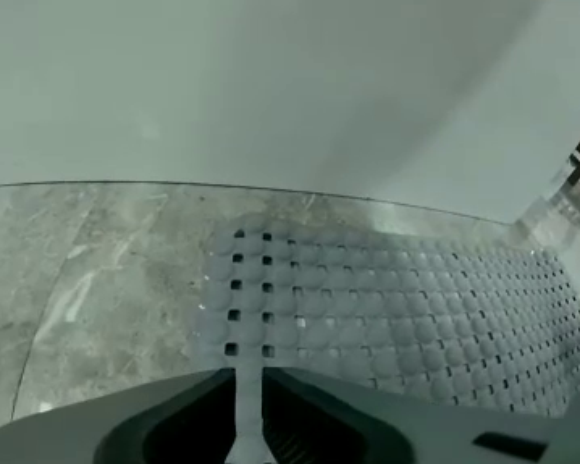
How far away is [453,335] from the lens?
0.725 feet

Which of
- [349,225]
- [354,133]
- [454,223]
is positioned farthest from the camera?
[454,223]

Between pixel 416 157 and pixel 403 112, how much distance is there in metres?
0.068

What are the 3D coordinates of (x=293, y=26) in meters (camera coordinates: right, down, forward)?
(0.009, -0.172, 0.173)

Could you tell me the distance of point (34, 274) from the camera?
15.5cm

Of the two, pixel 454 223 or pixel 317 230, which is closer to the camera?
pixel 317 230

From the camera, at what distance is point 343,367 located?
180 millimetres

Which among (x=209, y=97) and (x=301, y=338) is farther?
(x=209, y=97)

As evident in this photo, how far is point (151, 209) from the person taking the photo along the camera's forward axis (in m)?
0.242

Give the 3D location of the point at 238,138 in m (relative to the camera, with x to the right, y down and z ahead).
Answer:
(-0.053, -0.101, 0.248)

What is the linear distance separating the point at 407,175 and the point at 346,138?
0.357 ft

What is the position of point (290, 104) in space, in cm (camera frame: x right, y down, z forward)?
(0.3, -12.6, 22.8)

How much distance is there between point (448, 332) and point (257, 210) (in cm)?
24.2

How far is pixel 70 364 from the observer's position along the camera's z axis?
0.122m

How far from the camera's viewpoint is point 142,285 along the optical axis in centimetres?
18.4

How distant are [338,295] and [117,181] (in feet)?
0.964

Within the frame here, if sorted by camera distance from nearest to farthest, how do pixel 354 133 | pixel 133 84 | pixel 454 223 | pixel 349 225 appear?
pixel 133 84, pixel 354 133, pixel 349 225, pixel 454 223

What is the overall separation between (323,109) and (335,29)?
0.248ft

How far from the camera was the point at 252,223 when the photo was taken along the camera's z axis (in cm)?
26.0

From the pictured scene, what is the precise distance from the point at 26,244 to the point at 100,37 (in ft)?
0.738

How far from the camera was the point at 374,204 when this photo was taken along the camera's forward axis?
33.1 centimetres

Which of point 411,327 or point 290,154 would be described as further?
point 290,154

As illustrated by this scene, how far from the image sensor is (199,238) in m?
0.232
